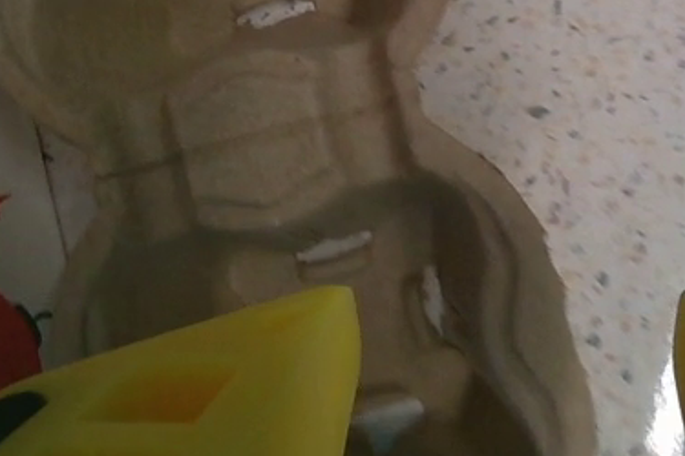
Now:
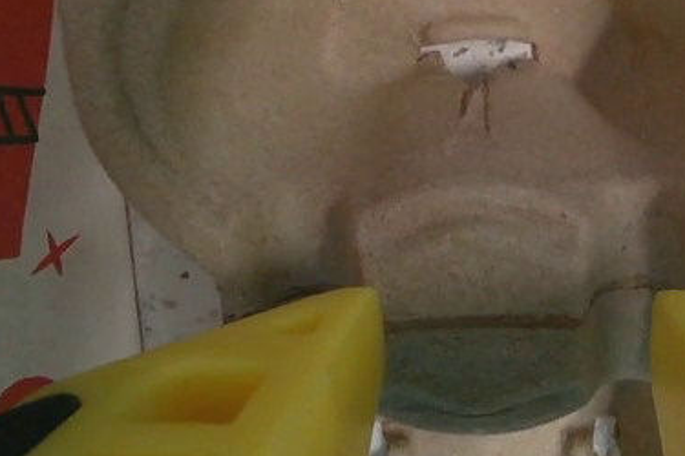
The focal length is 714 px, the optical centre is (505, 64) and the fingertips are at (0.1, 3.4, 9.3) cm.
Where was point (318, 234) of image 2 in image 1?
[156, 123]
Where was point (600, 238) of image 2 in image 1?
[336, 79]
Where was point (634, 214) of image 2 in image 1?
[360, 63]
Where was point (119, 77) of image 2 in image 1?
[4, 33]
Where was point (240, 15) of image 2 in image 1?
out of view
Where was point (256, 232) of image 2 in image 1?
[111, 121]
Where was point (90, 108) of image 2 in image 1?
out of view
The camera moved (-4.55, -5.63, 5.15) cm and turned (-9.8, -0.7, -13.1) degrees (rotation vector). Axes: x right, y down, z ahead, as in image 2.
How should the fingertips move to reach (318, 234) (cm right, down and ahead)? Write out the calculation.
Same point in image 1: (156, 123)
Lens distortion: small
Without the rotation = (156, 123) rotated by (9.8, 0.7, 13.1) degrees = (173, -79)
Shift in y = -79 − 234 = -313 px
Pixels from centre = -79 − 64 = -143 px
Depth = (focal length × move down − pixels from centre × move ahead) / shift = (714 × (-5.63) − (-143) × 5.15) / (-313) = (-4019.82 − (-736.45)) / (-313) = -3283.37 / (-313) = 10.5 cm
Right of the camera = (x − centre x) × depth / focal length = (318 − 505) × 10.5 / 714 = -2.8 cm
Down from the camera = (y − centre y) × depth / focal length = (234 − 64) × 10.5 / 714 = 2.5 cm
Offset = (right, down, depth) − fingertips = (-2.8, 2.5, 10.5) − (0.1, 3.4, 9.3) = (-2.9, -0.9, 1.2) cm
Between the fingers? maybe
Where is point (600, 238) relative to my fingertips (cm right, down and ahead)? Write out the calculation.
Same point in image 1: (336, 79)
Lens distortion: small
Without the rotation = (336, 79) rotated by (9.8, 0.7, 13.1) degrees = (358, -81)
Shift in y = -81 − 238 = -319 px
Pixels from centre = -81 − 64 = -145 px
Depth = (focal length × move down − pixels from centre × move ahead) / shift = (714 × (-5.63) − (-145) × 5.15) / (-319) = (-4019.82 − (-746.75)) / (-319) = -3273.07 / (-319) = 10.3 cm
Right of the camera = (x − centre x) × depth / focal length = (600 − 505) × 10.3 / 714 = 1.4 cm
Down from the camera = (y − centre y) × depth / focal length = (238 − 64) × 10.3 / 714 = 2.5 cm
Offset = (right, down, depth) − fingertips = (1.4, 2.5, 10.3) − (0.1, 3.4, 9.3) = (1.3, -0.9, 1.0) cm
Between the fingers? maybe
